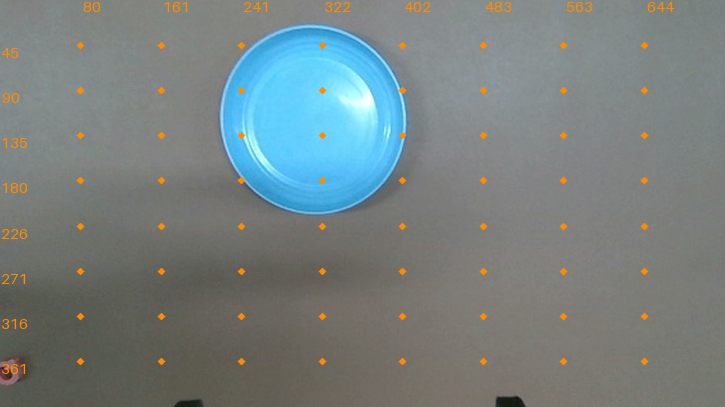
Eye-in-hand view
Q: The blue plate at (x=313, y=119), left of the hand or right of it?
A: left
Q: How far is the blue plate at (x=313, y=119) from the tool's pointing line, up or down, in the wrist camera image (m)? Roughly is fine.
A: 0.13 m up
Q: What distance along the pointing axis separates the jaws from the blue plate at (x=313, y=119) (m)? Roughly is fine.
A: about 0.39 m
